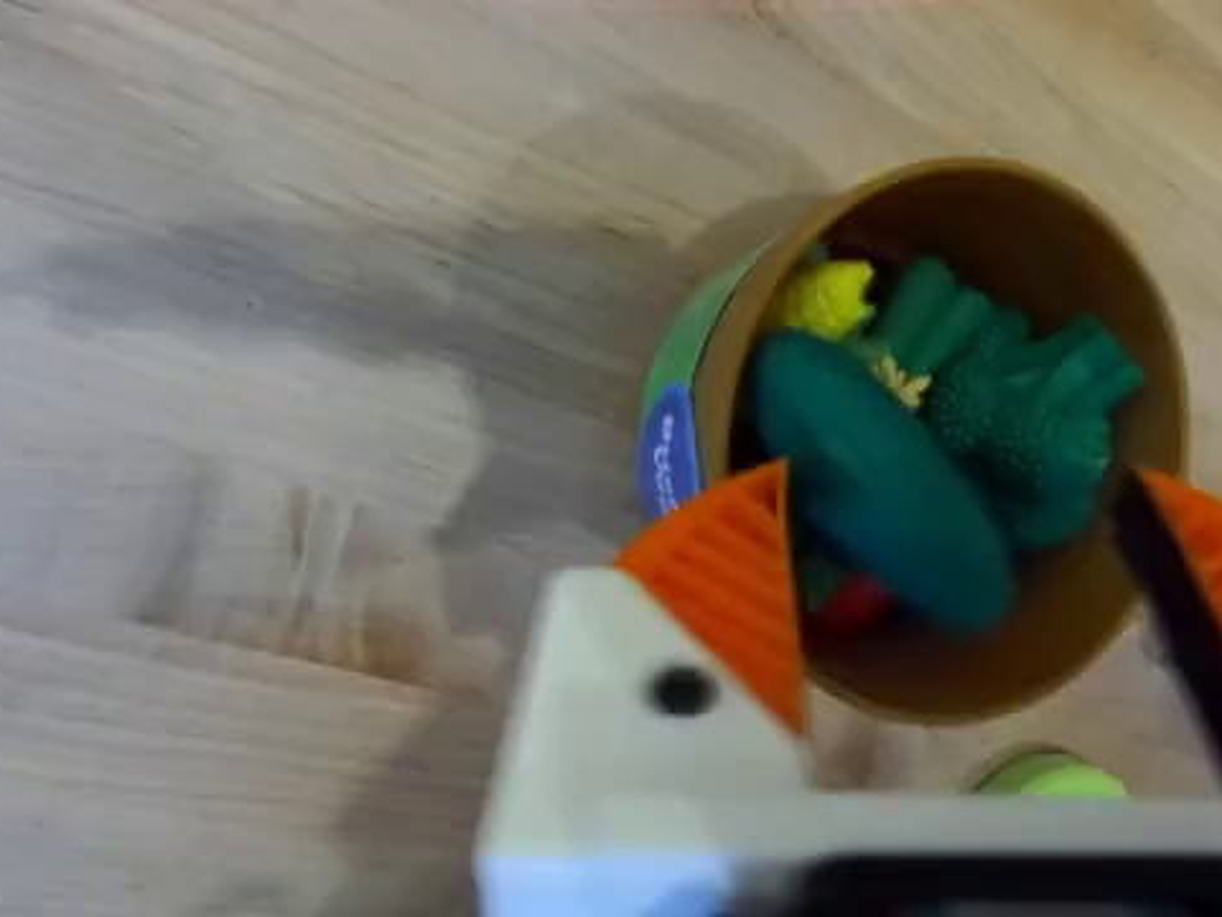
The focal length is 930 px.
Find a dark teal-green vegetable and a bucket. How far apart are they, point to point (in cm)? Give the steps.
Dark teal-green vegetable: pixel (877, 485), depth: about 20.7 cm
Bucket: pixel (1118, 281), depth: about 24.3 cm
Offset across the image: about 8.7 cm
Depth offset = 24.3 - 20.7 = 3.6 cm
Straight-line distance = sqrt(offset across the image^2 + depth offset^2) = sqrt(8.7^2 + 3.6^2) = 9.4 cm
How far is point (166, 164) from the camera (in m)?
0.236
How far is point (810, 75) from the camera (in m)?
0.306
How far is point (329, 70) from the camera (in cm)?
24.9
